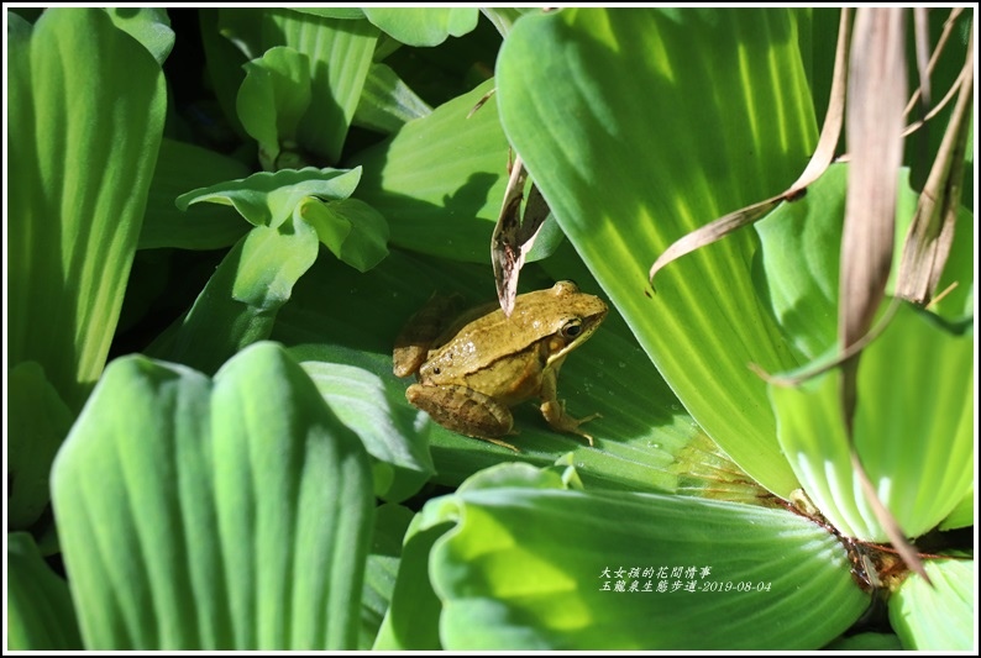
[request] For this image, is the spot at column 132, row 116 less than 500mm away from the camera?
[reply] yes
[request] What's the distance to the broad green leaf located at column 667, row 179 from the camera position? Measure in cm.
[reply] about 25.4cm
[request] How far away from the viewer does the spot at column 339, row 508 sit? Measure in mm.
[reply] about 218mm
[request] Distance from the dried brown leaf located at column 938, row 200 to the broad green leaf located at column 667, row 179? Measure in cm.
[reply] about 5.2cm
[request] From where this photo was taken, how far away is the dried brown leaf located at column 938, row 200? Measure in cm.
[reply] about 22.9cm
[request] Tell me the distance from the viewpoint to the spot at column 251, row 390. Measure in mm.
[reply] about 214mm
